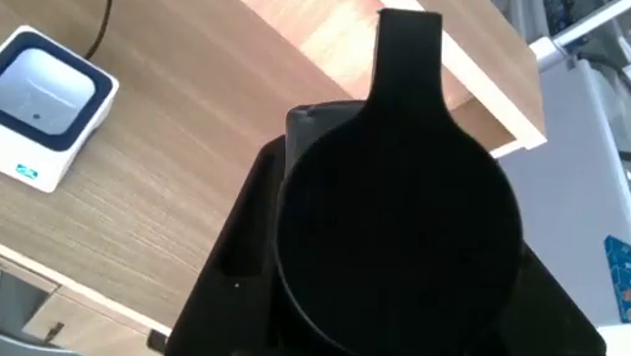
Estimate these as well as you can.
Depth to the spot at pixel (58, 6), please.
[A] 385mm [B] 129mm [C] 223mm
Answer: A
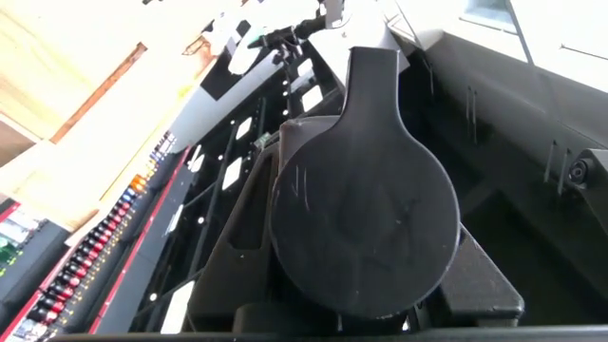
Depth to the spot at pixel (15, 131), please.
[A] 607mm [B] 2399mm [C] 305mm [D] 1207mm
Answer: A
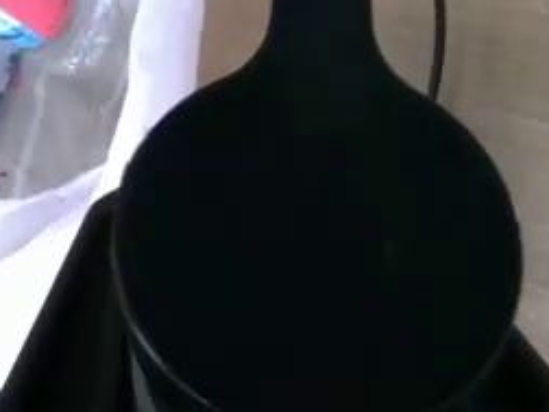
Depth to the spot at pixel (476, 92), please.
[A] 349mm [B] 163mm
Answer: A
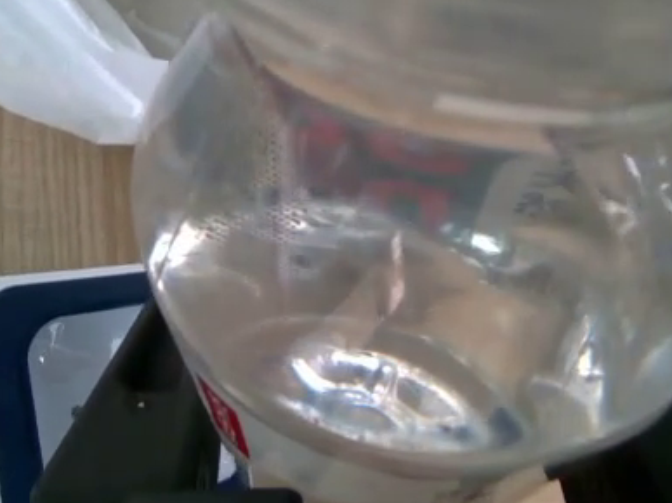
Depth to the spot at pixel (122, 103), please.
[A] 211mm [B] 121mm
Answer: A
